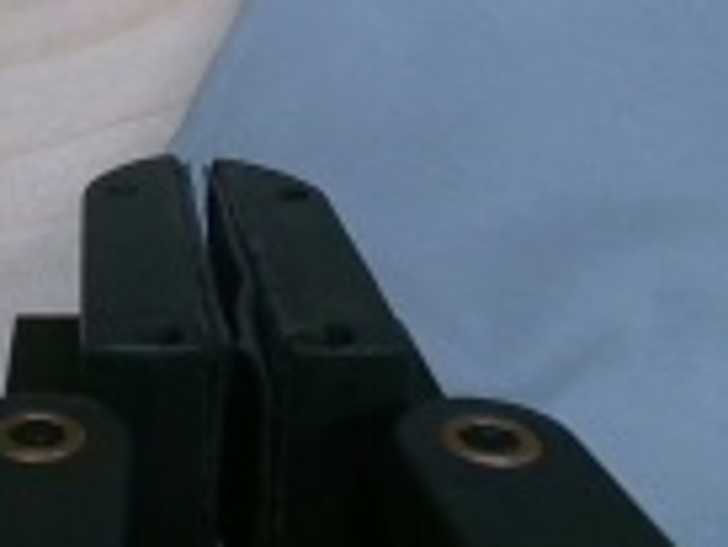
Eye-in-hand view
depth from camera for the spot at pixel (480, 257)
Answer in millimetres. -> 158 mm
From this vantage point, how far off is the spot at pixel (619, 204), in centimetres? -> 16.6 cm
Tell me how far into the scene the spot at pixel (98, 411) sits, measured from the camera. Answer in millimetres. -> 76 mm
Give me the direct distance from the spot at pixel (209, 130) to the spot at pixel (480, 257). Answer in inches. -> 1.6 in
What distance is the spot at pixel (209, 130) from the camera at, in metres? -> 0.157 m
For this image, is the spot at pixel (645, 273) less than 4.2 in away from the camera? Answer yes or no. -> No
